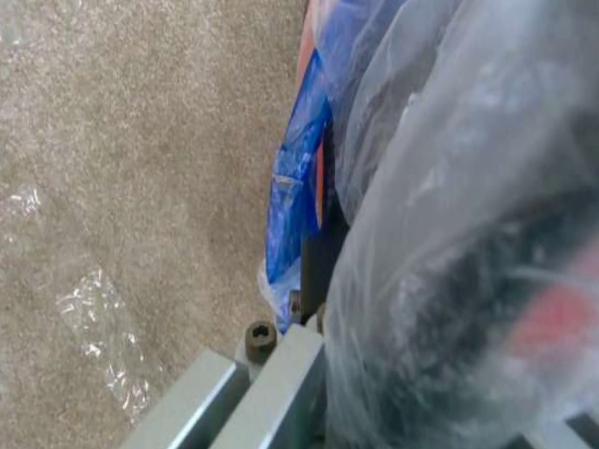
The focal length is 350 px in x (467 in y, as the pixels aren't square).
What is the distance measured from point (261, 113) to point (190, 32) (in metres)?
0.077

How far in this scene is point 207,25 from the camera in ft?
0.986

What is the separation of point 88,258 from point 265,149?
158mm

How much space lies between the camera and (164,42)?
0.966 ft

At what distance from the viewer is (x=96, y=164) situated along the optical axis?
287mm

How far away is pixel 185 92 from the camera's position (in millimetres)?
298

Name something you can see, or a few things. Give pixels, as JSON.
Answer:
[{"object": "blue-edged bag", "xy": [292, 184]}]

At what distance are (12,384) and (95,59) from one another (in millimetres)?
200

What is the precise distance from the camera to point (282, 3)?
312 mm

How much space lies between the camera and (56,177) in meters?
0.281

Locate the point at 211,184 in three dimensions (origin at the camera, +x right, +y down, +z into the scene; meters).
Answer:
(-0.075, -0.026, 0.304)

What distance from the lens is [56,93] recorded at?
0.919 ft

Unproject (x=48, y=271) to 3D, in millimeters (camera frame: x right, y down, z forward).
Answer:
(-196, 28, 281)

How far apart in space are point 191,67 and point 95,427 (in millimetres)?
234

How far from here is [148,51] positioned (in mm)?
292
